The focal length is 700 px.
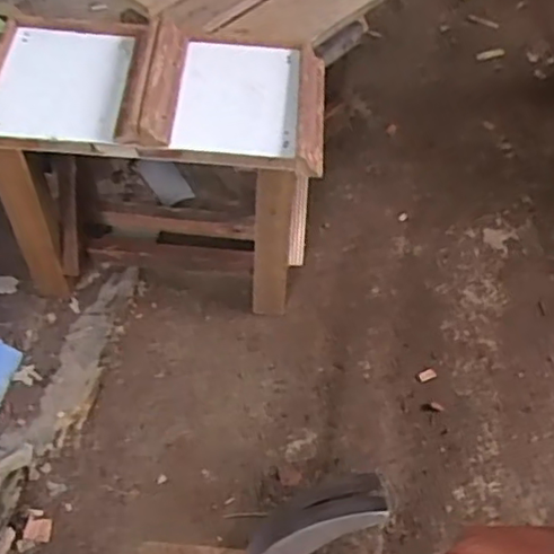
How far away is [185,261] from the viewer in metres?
0.982

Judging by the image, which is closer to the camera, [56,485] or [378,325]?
[56,485]

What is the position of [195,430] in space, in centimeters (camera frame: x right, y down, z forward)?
(-10.3, 19.5, 88.3)

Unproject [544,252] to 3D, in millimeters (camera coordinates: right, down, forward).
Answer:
(411, -39, 1056)

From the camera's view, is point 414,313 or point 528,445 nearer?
point 528,445

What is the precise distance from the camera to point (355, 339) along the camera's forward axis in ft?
3.163

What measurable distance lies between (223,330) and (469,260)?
1.260 feet

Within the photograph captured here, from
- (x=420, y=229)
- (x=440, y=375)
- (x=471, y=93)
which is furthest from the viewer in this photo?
(x=471, y=93)

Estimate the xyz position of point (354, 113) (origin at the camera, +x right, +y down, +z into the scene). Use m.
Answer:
(0.133, -0.277, 1.197)

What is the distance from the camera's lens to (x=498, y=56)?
1.318m

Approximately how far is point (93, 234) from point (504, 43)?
2.833ft

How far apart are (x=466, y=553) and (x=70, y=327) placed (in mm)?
739

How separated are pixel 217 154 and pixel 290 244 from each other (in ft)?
0.568

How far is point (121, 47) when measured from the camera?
836mm

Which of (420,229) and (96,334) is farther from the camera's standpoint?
(420,229)

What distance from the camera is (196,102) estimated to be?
767 millimetres

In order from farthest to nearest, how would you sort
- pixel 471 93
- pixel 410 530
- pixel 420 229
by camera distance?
pixel 471 93
pixel 420 229
pixel 410 530

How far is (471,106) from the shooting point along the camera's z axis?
4.079 feet

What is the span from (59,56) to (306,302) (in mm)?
443

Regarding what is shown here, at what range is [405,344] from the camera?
37.77 inches

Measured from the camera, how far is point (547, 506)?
822 mm

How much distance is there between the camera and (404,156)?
116.9cm

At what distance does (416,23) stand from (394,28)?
4.8 cm
